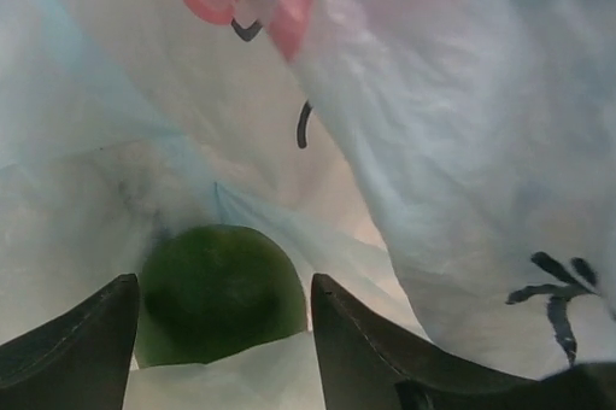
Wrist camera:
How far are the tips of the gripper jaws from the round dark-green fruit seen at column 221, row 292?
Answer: I estimate 9 millimeters.
